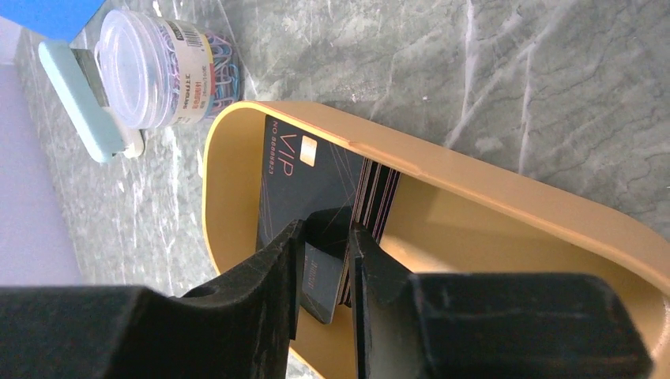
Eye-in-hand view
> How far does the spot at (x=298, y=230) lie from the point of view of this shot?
About 13.7 cm.
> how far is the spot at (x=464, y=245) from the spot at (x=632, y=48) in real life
About 8.1 cm.
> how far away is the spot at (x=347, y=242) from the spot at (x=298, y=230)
About 2.0 cm.
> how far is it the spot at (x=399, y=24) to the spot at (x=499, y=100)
About 5.0 cm.
